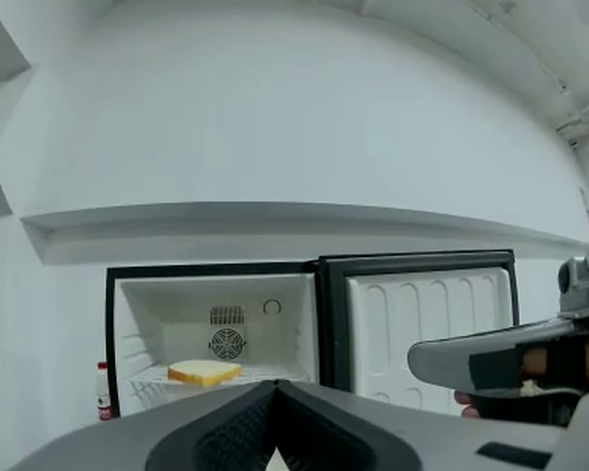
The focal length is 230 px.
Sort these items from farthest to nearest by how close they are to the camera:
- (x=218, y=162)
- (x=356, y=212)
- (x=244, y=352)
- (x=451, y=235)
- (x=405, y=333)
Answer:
(x=451, y=235)
(x=356, y=212)
(x=218, y=162)
(x=244, y=352)
(x=405, y=333)

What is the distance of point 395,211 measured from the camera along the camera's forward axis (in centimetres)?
82.7

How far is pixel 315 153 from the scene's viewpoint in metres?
0.779

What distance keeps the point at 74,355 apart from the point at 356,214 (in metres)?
1.140

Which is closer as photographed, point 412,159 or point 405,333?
point 405,333

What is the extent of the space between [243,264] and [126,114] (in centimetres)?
77.3

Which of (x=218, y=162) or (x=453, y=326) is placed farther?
(x=218, y=162)

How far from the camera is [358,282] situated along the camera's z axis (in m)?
0.354

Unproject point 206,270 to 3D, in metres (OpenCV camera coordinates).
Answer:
(-0.153, 0.059, 0.377)

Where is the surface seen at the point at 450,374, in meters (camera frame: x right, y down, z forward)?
(0.092, 0.076, 0.104)

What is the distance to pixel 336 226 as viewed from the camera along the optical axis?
0.892 m

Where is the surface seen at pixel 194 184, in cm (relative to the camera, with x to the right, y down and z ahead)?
(-29.9, -16.4, 65.7)

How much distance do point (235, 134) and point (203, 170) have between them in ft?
0.565

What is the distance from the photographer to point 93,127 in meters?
0.632

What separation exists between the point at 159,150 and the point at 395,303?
2.561 ft

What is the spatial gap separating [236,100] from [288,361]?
0.878 meters

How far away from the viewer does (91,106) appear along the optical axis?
2.145 ft

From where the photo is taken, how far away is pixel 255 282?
40.6 cm

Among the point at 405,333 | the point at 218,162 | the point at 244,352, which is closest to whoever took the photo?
the point at 405,333

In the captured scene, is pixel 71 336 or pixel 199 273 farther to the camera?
pixel 71 336

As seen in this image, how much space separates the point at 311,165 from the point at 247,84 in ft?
1.404

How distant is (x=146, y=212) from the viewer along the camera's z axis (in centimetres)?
65.4

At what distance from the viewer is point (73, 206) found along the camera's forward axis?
1.787 feet
